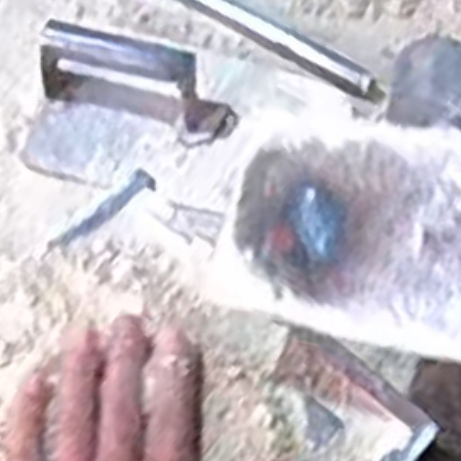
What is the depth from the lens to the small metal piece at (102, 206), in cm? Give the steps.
Edge pixels: (45, 249), (152, 176)
Actual size across the line of sight ~ 7.2 cm
Size in pixels = sqrt((152 - 45)**2 + (249 - 176)**2) = 130 px
Focal length ~ 1150 px
Depth = focal length * actual size / size in pixels = 1150 * 7.2 / 130 = 63.7 cm
